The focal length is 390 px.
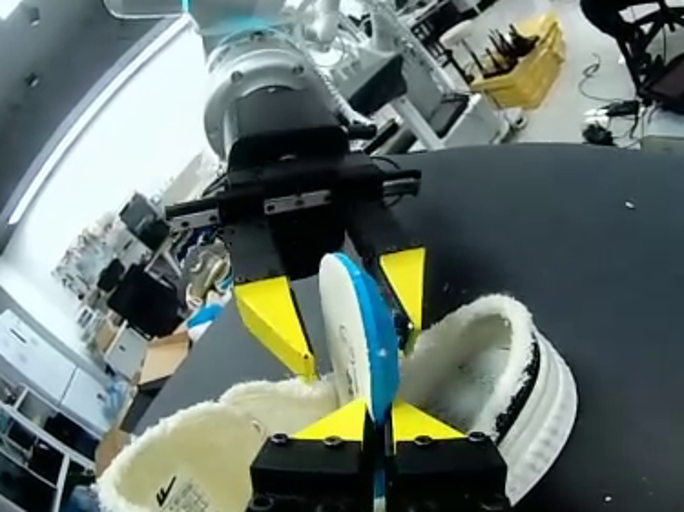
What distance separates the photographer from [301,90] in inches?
9.21

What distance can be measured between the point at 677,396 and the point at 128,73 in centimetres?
490.8

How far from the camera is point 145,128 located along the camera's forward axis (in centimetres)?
402.0

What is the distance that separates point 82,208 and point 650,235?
198.83 inches

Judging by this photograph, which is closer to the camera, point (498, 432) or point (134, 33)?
point (498, 432)

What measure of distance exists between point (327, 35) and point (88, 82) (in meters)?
3.684

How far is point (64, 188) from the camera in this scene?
376.5cm

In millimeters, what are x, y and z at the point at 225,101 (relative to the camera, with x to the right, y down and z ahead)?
(-82, -106, 242)

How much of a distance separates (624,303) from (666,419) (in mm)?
65

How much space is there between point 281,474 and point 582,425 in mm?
131

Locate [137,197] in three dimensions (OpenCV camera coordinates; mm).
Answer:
(-2399, -679, 4029)

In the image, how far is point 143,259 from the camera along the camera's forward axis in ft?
13.315

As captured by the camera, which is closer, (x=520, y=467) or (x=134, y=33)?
(x=520, y=467)

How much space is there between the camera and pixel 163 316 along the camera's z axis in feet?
10.523

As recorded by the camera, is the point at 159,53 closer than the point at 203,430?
No

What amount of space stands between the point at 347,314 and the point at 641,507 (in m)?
0.134

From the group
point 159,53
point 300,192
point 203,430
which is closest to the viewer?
point 203,430

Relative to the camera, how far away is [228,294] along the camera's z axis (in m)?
1.352

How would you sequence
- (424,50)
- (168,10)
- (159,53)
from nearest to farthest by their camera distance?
(168,10) → (424,50) → (159,53)

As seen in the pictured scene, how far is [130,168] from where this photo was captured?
13.301ft

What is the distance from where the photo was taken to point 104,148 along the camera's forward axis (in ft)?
12.707

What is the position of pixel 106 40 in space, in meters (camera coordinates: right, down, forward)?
(-2.709, -2.389, 3.238)

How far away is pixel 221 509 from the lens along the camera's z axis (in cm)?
12.9
